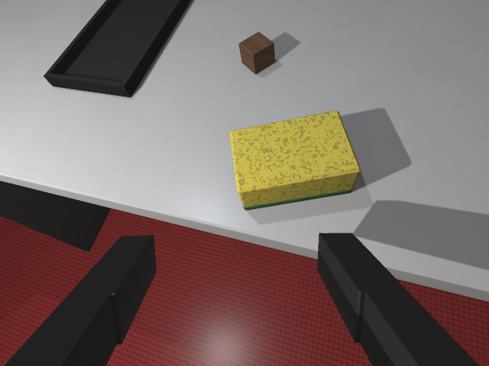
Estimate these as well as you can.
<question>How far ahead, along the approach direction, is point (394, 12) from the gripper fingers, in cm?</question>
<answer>25 cm in the pointing direction.</answer>
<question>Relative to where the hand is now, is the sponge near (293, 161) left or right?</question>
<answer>Right.</answer>
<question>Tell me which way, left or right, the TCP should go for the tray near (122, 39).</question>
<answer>For the tray near (122, 39), it's left.</answer>
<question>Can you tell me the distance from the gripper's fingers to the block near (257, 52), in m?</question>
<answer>I'd put it at 0.24 m.</answer>
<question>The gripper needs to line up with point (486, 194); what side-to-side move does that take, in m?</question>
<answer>Estimate: 0.19 m right.</answer>
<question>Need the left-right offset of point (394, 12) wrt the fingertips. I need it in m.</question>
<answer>0.18 m right to line up with point (394, 12).</answer>
